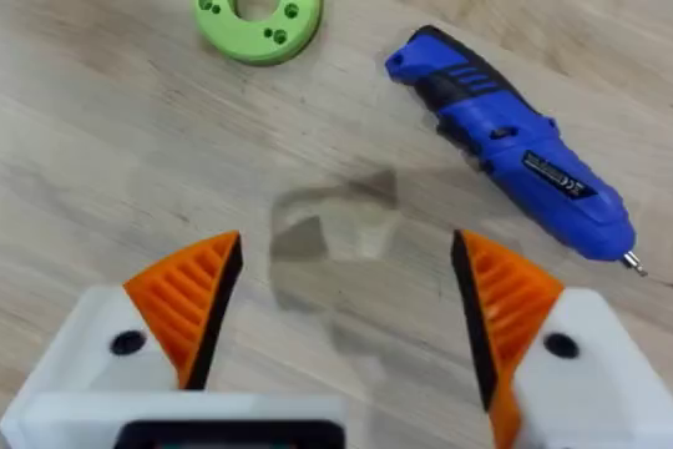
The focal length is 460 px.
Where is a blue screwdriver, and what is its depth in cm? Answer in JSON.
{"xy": [491, 122], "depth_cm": 27.7}
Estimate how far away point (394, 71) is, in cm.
29.8
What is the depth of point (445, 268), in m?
0.342
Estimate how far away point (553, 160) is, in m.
0.271
